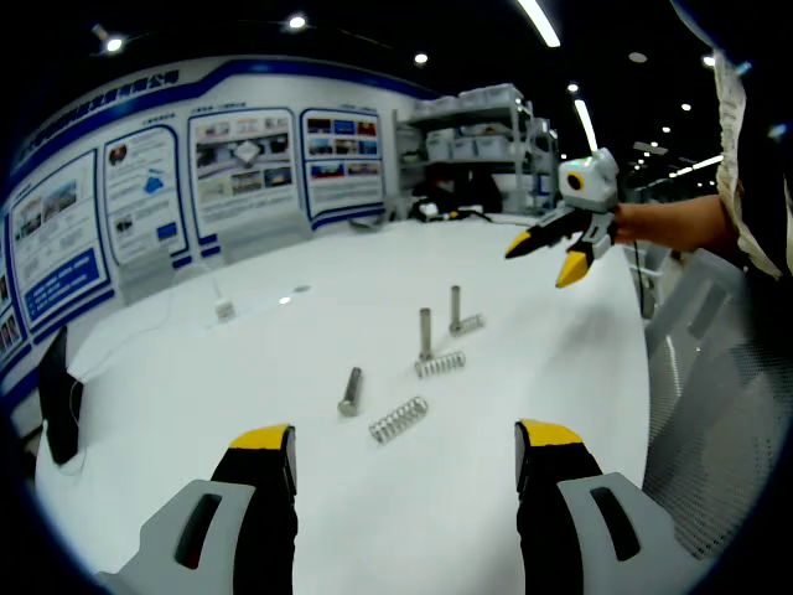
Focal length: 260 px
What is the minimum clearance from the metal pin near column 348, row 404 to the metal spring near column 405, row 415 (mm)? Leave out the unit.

27

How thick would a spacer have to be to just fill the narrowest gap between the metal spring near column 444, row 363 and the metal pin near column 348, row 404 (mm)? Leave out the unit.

55

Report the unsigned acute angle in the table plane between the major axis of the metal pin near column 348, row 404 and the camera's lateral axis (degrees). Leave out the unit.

75

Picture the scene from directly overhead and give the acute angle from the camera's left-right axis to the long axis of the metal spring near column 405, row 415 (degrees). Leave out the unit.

40

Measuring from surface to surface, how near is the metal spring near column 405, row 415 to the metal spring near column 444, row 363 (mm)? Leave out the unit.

40

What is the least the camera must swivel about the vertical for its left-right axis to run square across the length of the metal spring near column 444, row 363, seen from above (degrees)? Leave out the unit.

75

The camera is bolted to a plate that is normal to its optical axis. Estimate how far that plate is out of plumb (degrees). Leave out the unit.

23

